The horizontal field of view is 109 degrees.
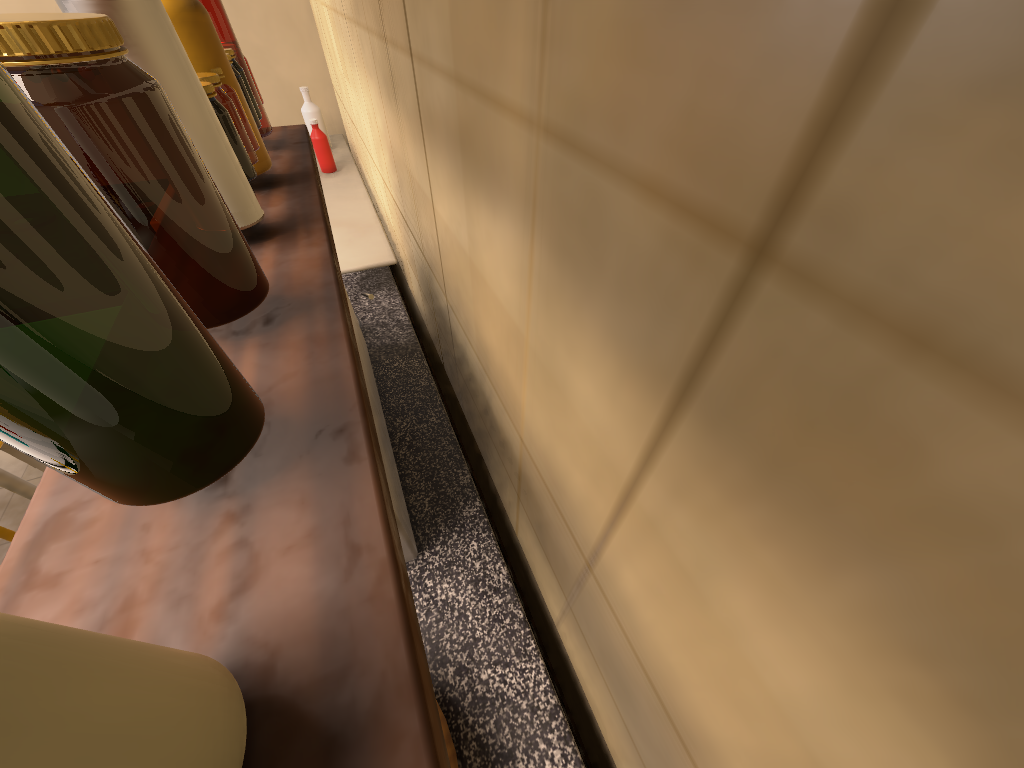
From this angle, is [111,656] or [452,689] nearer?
[111,656]

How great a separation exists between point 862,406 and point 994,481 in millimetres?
31

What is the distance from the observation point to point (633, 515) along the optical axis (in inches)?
10.68

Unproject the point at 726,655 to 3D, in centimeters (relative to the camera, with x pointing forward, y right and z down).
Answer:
(21.5, 12.6, 16.0)

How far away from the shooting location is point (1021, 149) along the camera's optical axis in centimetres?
7.4

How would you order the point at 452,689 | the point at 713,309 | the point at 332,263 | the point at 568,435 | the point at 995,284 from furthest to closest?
the point at 452,689
the point at 332,263
the point at 568,435
the point at 713,309
the point at 995,284

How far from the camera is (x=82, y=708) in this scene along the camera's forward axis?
0.09 meters

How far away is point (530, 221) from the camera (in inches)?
11.35

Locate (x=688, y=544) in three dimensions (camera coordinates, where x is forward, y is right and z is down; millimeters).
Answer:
(218, 105, 96)

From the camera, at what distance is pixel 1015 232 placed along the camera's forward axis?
0.08 meters

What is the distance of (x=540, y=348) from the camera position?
34.6 cm

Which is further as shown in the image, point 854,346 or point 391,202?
point 391,202

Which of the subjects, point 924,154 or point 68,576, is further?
point 68,576

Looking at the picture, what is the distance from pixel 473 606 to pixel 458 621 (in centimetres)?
3.6

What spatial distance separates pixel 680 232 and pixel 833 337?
0.07m

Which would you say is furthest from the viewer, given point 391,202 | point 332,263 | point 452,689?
point 391,202

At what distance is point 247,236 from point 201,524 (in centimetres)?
38.4

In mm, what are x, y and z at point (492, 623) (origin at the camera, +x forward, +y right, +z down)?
(683, -36, 446)

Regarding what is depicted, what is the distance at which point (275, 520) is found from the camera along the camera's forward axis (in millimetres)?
216

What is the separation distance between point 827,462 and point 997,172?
0.291 ft

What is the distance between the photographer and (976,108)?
0.08 metres

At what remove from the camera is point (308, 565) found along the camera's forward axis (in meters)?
0.20

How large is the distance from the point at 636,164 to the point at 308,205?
0.51 meters
